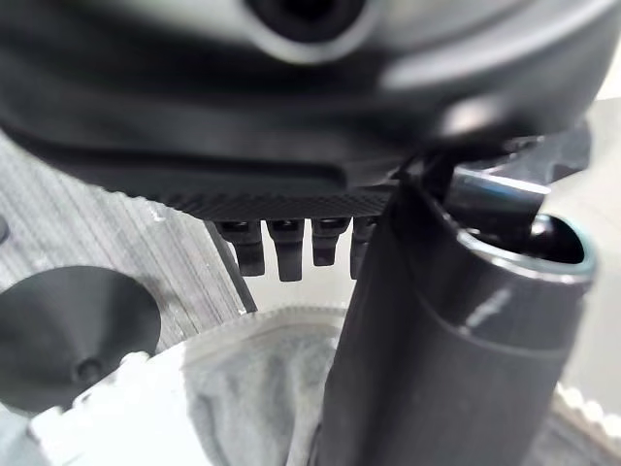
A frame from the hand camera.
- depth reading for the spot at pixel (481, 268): 0.053 metres
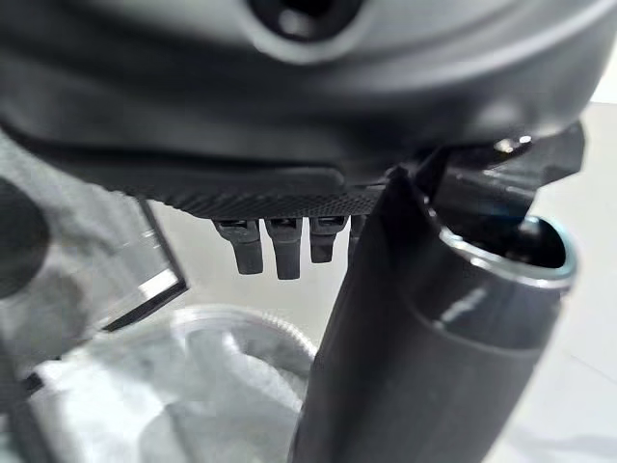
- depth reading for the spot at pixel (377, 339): 0.071 metres
